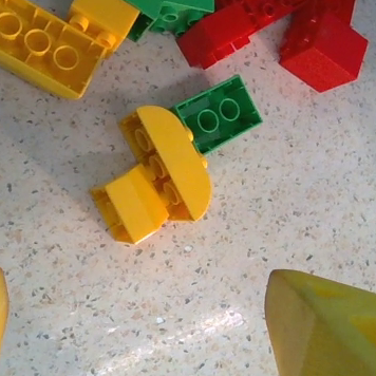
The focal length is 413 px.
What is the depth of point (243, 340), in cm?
23.5
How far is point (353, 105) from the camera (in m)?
0.29
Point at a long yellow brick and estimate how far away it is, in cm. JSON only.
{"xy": [33, 44], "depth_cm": 20.6}
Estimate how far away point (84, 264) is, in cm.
21.3
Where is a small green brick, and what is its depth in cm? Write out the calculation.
Pixel: (216, 111)
Opposite edges: (204, 91), (229, 139)
Size in the image = √((229 - 204)² + (139 - 91)²) = 54 px
Actual size ≈ 3.1 cm
Distance = focal length × actual size / size in the image = 413 × 3.1 / 54 = 23.7 cm
